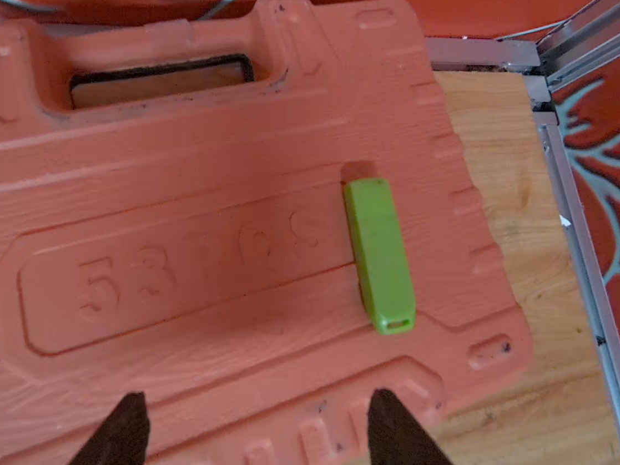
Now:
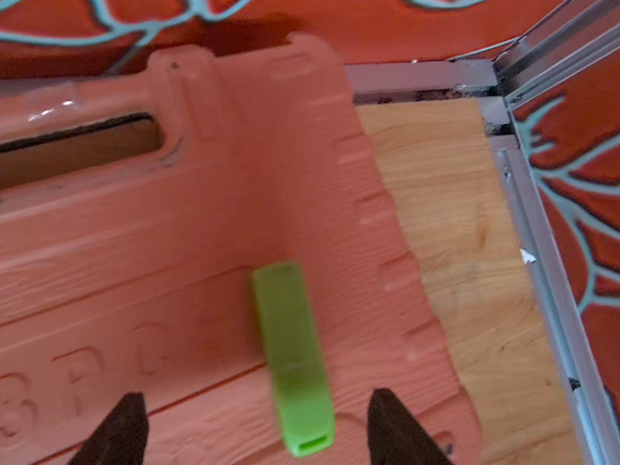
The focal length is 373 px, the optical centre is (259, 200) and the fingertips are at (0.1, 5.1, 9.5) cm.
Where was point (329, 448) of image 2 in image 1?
[409, 332]
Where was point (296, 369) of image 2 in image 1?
[386, 263]
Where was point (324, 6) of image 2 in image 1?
out of view
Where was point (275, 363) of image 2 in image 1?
[370, 256]
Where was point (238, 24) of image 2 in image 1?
out of view
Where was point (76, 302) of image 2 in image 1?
[204, 193]
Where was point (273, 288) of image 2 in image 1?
[367, 196]
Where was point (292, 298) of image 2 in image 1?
[383, 205]
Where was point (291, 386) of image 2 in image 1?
[382, 275]
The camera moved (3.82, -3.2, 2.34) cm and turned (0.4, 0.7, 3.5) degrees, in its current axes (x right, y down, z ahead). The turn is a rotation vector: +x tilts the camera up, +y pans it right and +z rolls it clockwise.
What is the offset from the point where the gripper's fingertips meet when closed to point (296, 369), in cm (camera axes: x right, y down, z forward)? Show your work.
Same point in image 1: (386, 263)
Lens distortion: small
Corrected for the turn = (386, 263) rotated by (-0.4, -0.7, -3.5) degrees = (385, 258)
Parallax in y = 258 − 369 = -111 px
Pixels from centre = 258 − 200 = 58 px
Depth = (focal length × move down − pixels from centre × move ahead) / parallax = (373 × (-3.2) − 58 × 2.34) / (-111) = (-1193.6 − 135.72) / (-111) = -1329.32 / (-111) = 12.0 cm
Right of the camera ≈ 1.2 cm
Down from the camera ≈ 5.1 cm
From the fingertips = (right, down, depth) − fingertips = (1.2, 5.1, 12.0) − (0.1, 5.1, 9.5) = (1.1, 0.0, 2.5) cm
Would closing now pinch that exact spot? no
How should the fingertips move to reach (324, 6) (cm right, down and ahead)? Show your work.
Same point in image 1: out of view, so can't triangulate
Estimated depth ≈ 20.9 cm
Right of the camera ≈ 3.7 cm
Down from the camera ≈ -10.1 cm
From the fingertips = (right, down, depth) − fingertips = (3.7, -10.1, 20.9) − (0.1, 5.1, 9.5) = (3.6, -15.2, 11.4) cm
Would closing now pinch that exact spot? no
